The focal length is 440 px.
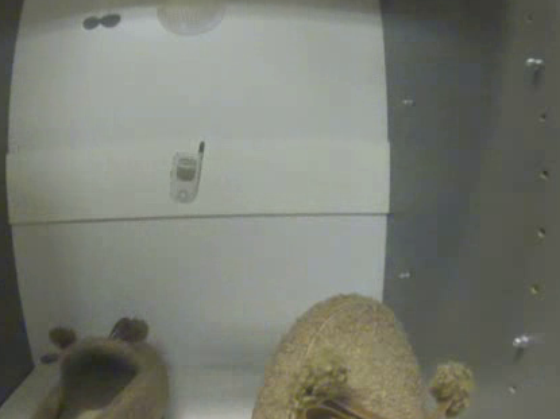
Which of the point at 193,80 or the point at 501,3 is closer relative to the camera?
the point at 501,3

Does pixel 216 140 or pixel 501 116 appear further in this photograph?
pixel 216 140

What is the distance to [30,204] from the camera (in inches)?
14.05

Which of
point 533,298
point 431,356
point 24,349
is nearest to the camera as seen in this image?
point 533,298

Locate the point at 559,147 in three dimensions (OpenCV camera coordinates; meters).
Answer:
(0.121, -0.037, 0.165)

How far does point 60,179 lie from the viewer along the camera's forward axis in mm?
360

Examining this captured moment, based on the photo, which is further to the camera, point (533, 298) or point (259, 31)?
point (259, 31)

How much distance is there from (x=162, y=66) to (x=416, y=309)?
12.49 inches

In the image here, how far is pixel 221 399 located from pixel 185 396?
3.0 centimetres

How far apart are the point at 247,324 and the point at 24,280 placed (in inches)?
8.51

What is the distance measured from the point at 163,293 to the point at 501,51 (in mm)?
335

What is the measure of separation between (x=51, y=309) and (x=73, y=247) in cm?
7.3

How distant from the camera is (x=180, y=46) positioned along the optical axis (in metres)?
0.37

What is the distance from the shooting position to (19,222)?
356 millimetres

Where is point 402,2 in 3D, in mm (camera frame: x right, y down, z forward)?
(102, -209, 331)

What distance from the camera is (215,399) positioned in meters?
0.31

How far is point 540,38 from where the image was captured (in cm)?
16.8

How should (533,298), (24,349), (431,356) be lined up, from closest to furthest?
(533,298) → (431,356) → (24,349)

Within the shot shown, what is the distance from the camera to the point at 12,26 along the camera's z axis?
330 millimetres

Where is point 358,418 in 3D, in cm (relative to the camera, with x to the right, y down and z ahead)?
(2.5, 7.4, 12.1)

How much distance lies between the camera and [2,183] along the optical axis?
33.9 centimetres

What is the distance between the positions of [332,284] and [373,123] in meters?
0.17

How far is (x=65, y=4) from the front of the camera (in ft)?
1.16
